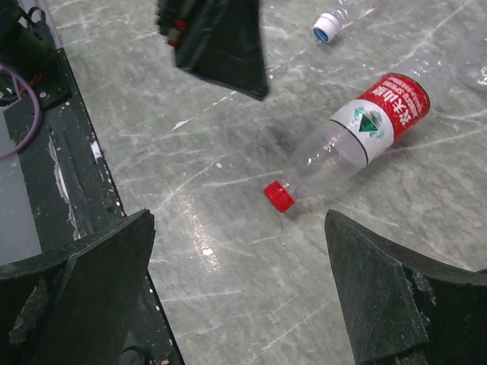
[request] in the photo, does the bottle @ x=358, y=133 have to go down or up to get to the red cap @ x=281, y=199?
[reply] down
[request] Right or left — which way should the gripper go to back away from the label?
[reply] left
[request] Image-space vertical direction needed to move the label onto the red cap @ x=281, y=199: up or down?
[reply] down
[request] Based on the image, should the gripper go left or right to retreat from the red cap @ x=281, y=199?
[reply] left
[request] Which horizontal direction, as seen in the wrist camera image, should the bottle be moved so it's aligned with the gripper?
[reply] left
